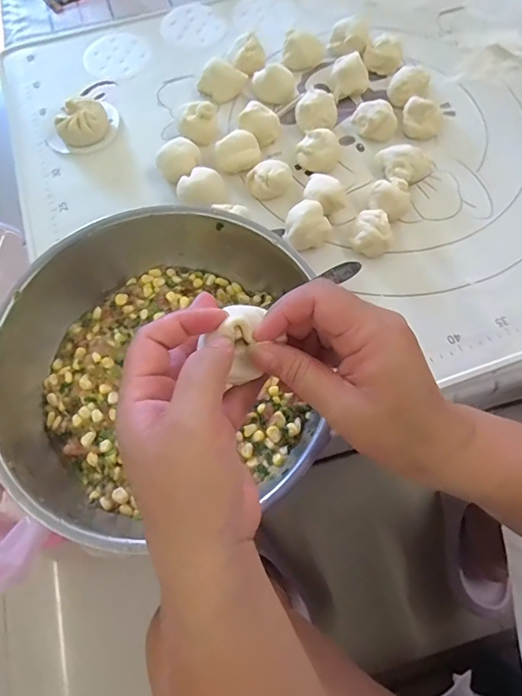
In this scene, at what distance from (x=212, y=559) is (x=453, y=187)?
18.25 inches

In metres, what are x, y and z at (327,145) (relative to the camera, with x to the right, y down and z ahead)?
(0.071, -0.218, 0.467)

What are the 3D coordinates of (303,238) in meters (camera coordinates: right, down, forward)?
(0.042, -0.108, 0.430)

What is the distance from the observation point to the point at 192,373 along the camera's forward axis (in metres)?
0.191

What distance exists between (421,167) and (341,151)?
0.091 m

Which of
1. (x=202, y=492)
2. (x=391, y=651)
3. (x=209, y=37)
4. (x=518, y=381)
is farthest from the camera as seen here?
(x=391, y=651)

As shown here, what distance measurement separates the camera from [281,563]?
2.422ft

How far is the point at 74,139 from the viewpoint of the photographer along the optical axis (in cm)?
49.4

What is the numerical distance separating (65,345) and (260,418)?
0.191 m

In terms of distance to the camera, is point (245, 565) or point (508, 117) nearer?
point (245, 565)

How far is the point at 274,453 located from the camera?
33.3cm

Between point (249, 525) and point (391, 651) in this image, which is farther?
point (391, 651)

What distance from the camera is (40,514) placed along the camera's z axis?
289 millimetres

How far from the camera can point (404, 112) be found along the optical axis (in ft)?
1.632

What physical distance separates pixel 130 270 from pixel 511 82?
0.513 m

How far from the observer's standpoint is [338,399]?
0.711 ft

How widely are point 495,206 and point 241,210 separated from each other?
0.893 feet

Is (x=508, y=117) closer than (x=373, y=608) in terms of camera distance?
Yes

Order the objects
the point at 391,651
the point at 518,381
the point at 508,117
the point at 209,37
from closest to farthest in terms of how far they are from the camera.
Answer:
the point at 518,381
the point at 508,117
the point at 209,37
the point at 391,651

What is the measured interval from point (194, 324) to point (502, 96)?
52.7cm

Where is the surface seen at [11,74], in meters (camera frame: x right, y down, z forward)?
(-0.320, -0.351, 0.558)

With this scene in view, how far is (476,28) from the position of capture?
0.586 m

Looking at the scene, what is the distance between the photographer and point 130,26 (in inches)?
22.94
